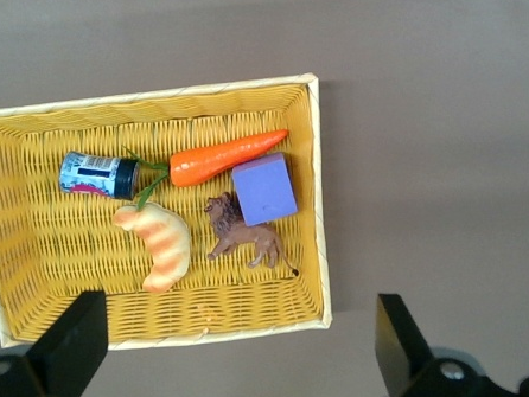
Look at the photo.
> Is the fingertip distance to the brown lion figurine near (242, 234) shorter than 230 mm? Yes or no?
No.
